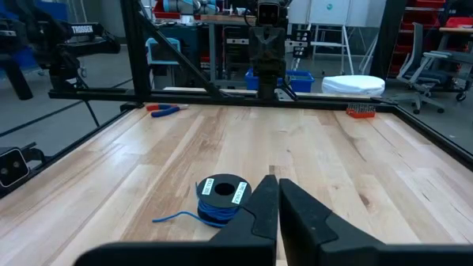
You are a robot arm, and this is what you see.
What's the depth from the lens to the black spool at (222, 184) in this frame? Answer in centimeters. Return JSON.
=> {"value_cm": 32.7}
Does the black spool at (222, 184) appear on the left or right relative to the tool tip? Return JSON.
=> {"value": "left"}
